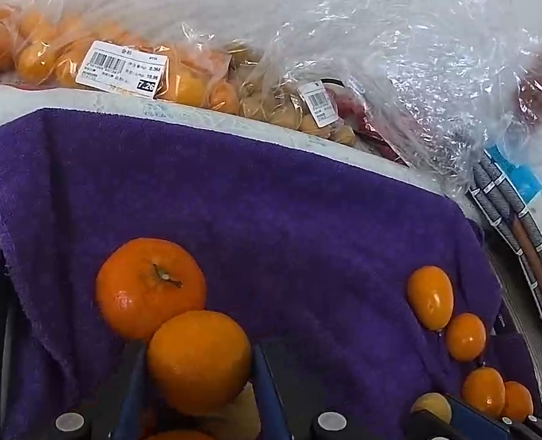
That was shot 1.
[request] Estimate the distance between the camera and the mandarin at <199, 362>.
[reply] around 100 millimetres
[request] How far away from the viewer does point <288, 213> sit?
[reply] around 229 millimetres
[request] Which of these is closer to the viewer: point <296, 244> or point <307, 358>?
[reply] point <307, 358>
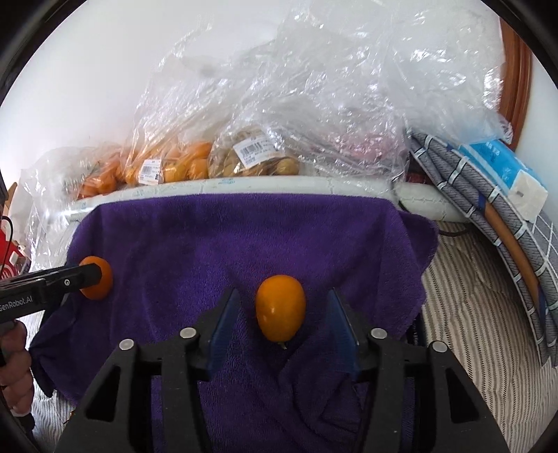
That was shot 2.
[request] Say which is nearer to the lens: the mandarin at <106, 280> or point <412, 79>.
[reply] point <412, 79>
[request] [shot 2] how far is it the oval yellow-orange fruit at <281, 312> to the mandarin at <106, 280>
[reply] around 166 millimetres
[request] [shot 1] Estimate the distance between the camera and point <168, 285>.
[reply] around 125 millimetres
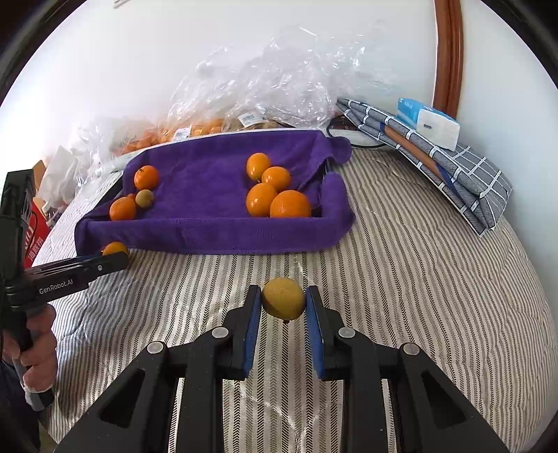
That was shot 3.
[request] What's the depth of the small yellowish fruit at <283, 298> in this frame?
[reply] around 107 millimetres
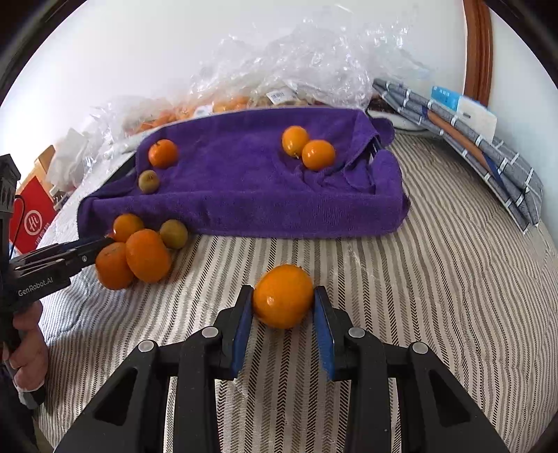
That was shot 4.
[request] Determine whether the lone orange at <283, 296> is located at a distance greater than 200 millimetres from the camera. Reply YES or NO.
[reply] NO
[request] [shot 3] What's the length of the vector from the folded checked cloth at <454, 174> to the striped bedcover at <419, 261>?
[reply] around 131 millimetres
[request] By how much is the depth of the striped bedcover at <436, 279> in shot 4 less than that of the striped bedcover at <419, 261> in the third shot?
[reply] 51 millimetres
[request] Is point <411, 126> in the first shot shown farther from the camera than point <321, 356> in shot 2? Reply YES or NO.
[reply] YES
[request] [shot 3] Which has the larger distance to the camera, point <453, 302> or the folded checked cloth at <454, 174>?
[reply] the folded checked cloth at <454, 174>
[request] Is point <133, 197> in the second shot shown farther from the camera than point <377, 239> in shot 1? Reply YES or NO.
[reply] NO
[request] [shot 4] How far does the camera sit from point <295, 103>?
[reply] around 319 millimetres
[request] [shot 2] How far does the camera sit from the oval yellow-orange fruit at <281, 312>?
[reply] around 117 millimetres
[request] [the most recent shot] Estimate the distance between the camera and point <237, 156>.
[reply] around 241 millimetres
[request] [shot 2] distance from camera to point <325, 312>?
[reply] around 136 millimetres
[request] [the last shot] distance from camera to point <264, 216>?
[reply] around 147 millimetres
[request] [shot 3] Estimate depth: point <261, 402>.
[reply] around 110 millimetres
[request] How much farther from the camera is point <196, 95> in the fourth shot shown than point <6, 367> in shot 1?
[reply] 279 millimetres
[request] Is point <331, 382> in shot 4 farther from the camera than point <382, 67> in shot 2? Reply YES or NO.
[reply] NO
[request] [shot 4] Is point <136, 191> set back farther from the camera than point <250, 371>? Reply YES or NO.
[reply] YES
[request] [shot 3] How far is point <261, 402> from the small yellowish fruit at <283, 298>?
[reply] around 79 millimetres
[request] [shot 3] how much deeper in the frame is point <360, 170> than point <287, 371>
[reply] around 159 millimetres
